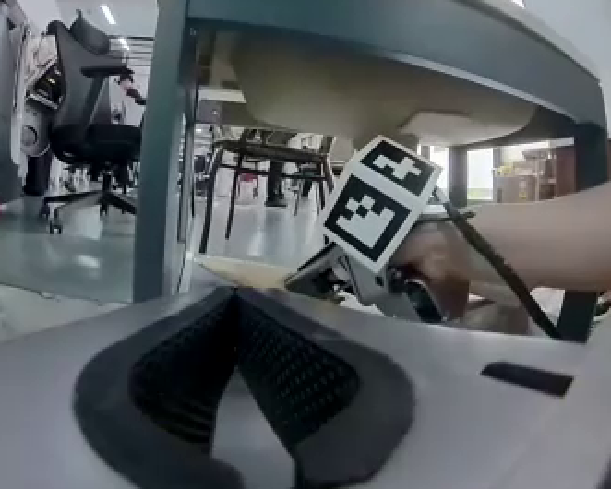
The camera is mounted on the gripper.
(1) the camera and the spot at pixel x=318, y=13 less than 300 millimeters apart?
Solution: yes
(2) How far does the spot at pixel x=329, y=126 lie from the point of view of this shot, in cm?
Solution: 38.2 centimeters
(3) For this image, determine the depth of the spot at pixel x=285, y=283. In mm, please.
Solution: 325 millimeters
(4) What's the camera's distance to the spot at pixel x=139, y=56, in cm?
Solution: 463.0 centimeters
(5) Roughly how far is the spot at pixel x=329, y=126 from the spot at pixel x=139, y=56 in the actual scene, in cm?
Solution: 696.5 centimeters
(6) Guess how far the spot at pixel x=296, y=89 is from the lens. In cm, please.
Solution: 26.7 centimeters
